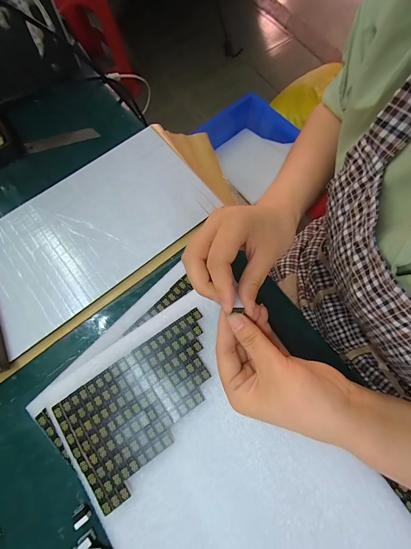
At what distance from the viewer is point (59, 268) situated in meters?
0.301

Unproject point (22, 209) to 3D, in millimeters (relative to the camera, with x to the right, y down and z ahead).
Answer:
(-219, -78, 319)

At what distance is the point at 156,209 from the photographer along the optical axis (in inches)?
12.67

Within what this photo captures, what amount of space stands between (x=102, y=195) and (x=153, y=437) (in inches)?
10.51

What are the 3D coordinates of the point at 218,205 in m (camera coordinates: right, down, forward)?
(0.016, -0.085, 0.327)

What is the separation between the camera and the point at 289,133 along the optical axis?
1.027 m

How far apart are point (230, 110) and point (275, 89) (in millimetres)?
726

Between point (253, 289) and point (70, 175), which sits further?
point (70, 175)

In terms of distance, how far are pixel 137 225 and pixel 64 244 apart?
86 millimetres

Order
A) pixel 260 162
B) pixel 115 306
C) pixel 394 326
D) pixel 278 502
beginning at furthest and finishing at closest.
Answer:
1. pixel 260 162
2. pixel 115 306
3. pixel 278 502
4. pixel 394 326

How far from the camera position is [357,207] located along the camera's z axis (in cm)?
21.8

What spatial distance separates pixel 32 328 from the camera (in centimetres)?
28.3

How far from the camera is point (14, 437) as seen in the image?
256 millimetres

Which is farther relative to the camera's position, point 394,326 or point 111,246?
point 111,246

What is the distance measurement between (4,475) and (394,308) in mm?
361

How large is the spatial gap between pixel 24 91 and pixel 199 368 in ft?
1.334

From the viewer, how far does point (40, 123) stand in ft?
1.161

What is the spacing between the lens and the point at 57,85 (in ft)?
1.184

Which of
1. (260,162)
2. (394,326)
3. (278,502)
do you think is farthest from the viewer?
(260,162)

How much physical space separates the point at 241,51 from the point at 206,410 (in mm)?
1747

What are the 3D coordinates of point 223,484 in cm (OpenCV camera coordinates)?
(1.5, 17.7, 22.5)

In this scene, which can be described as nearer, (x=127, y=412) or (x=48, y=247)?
(x=127, y=412)

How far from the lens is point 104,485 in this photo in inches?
8.70
